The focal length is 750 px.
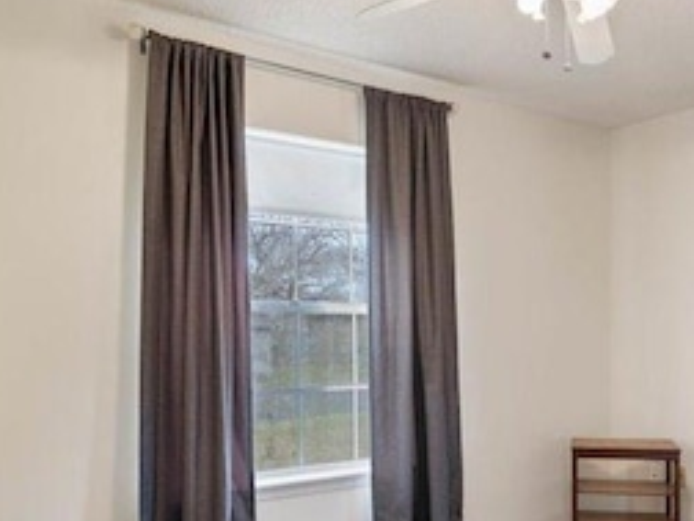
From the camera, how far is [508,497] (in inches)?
167

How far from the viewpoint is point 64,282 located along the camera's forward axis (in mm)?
3100

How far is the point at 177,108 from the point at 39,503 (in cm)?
166

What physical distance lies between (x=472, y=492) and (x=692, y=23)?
260cm

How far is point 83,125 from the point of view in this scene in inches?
126

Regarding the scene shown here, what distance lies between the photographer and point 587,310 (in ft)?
15.5

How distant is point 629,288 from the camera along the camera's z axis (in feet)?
15.5

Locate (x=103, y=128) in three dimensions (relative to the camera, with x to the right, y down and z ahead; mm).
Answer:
(-962, -511, 3245)

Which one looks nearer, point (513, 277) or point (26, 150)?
point (26, 150)

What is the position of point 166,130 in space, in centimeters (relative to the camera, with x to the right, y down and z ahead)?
(-72, -51, 326)

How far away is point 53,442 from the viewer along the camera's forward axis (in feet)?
9.87

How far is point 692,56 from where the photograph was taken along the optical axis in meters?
3.65

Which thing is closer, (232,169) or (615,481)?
(232,169)

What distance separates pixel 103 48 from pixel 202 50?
39 cm

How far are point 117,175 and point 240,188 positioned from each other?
0.50 meters

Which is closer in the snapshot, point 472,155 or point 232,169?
point 232,169

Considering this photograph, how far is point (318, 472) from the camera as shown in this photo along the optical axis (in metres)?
3.67

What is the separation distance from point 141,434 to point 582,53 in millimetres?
2219

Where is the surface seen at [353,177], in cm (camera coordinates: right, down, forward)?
(6, -40, 394)

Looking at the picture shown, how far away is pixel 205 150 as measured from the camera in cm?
333

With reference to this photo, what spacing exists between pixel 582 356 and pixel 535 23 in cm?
221
